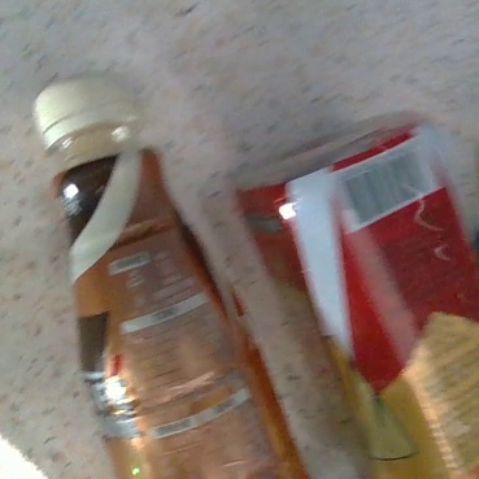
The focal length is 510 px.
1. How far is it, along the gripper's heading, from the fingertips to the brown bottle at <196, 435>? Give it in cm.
2.9 centimeters
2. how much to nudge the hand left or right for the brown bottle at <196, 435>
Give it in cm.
left by 1.3 centimeters
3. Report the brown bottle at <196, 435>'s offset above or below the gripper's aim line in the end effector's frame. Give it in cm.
down by 5.0 centimeters
